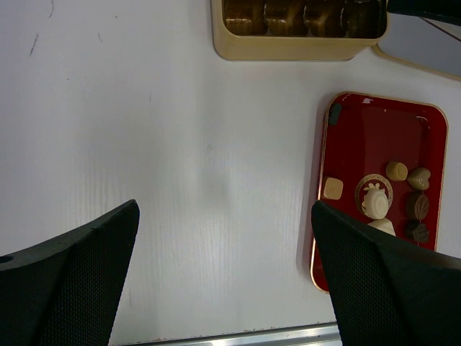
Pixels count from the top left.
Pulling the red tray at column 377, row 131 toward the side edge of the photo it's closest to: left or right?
right
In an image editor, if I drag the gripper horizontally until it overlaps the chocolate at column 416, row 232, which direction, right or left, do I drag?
right
